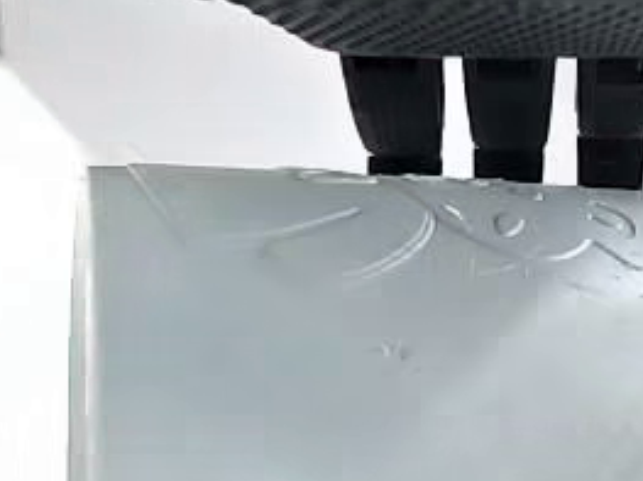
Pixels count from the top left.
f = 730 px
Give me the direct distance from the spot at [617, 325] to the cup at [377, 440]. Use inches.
1.4 in
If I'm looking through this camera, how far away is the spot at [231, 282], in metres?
0.090 m
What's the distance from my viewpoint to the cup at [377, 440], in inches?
3.3 in
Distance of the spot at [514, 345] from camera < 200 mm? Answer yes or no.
Yes
